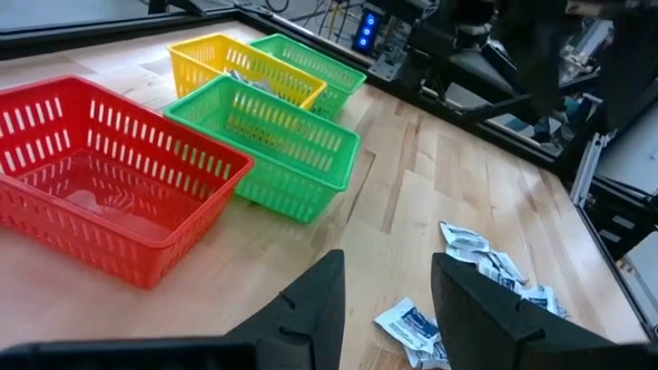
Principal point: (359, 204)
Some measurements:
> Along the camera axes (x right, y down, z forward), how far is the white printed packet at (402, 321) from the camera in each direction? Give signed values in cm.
(3.4, 9.3, 28.6)
